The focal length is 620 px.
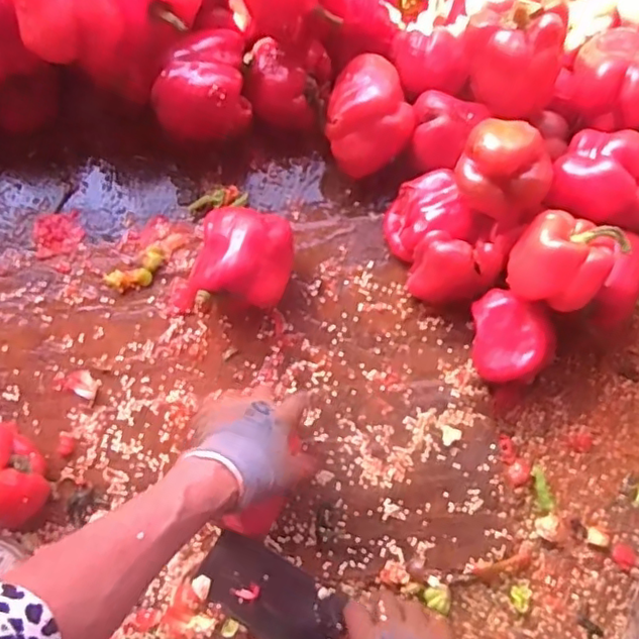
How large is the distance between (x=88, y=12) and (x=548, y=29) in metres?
0.427

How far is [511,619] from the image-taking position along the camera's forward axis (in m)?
0.629

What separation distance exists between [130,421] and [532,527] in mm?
440

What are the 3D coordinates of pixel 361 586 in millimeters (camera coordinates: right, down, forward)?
(43, 274, 619)

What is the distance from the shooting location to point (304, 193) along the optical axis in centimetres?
71.9

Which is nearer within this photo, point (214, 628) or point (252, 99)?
point (214, 628)

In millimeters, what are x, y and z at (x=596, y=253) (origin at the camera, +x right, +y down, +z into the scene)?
(249, -58, 573)

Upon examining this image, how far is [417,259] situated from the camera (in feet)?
2.151

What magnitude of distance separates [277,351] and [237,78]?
0.928 feet

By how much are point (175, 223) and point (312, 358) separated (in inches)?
8.59

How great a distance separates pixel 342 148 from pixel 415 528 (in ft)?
1.325

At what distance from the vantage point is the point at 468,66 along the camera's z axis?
0.662 meters

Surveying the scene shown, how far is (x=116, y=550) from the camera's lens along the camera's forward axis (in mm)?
387

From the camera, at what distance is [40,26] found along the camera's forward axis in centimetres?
57.3

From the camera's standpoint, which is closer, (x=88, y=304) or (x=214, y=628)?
(x=214, y=628)

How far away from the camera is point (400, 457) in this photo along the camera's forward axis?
644 mm

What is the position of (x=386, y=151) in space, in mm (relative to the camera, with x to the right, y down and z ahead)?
(69, -175, 667)

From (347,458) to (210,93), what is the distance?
397 mm

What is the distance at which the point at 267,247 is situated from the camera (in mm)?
610

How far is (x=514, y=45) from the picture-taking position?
609 mm
